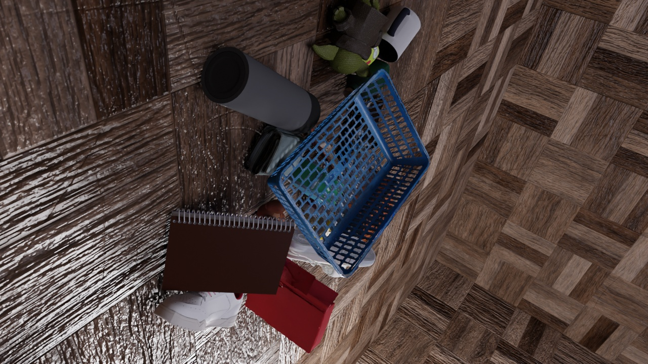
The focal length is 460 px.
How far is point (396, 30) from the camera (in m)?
0.988
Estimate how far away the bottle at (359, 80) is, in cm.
104.7
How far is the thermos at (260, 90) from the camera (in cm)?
76.1
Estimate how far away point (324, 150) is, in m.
1.026
